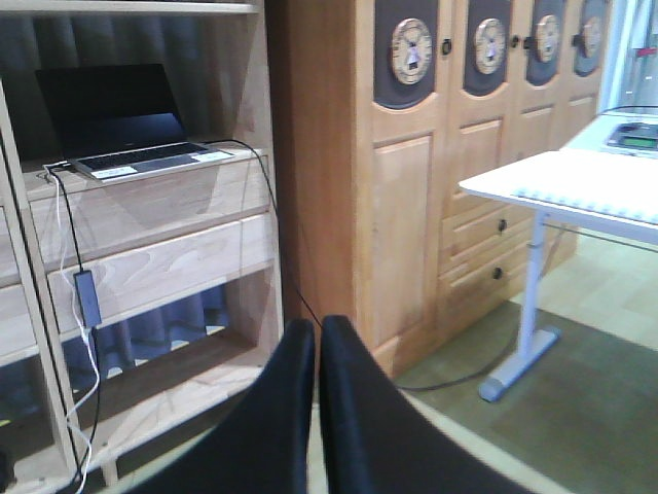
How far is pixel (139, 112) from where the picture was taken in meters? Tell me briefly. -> About 1.25 meters from the camera.
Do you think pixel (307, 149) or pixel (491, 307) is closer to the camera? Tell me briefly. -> It's pixel (307, 149).
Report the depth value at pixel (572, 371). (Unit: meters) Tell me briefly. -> Roughly 1.64 meters from the viewpoint.
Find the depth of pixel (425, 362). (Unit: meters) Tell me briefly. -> 1.69 meters from the camera.
